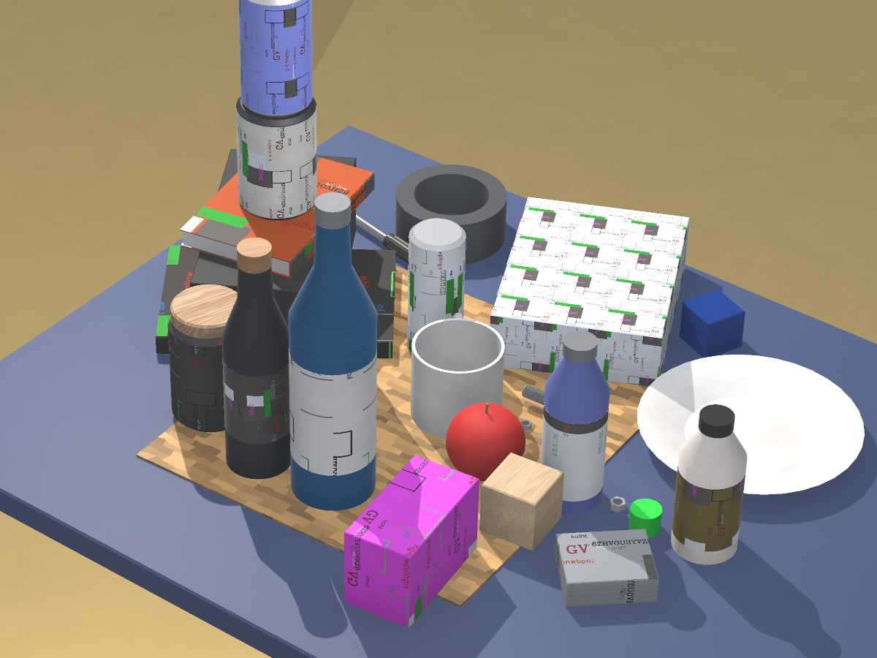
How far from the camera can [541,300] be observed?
2559 mm

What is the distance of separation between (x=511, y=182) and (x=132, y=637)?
3.853ft

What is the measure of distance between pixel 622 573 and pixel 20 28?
2586 millimetres

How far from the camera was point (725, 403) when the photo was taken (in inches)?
99.54

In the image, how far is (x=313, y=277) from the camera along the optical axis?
228.1 cm

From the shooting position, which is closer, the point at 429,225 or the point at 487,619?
the point at 487,619

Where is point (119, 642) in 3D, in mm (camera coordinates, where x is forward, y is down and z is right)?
(3392, 392, -399)

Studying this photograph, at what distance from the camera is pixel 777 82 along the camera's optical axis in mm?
4528

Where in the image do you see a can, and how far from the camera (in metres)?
(435,273), 2.510 metres

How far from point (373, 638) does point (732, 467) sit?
1.103 ft

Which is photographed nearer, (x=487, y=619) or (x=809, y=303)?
(x=487, y=619)

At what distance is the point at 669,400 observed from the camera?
2517mm

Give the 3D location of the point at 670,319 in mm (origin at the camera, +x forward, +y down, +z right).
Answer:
(2596, -9, 222)

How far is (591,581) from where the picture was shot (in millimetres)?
2288

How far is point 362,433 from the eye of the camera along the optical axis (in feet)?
7.733

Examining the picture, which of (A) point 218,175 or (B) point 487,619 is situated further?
(A) point 218,175

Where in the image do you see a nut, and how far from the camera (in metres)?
[617, 504], 2.413 metres

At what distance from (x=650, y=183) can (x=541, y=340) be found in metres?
1.761

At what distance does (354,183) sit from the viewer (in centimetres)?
259.0
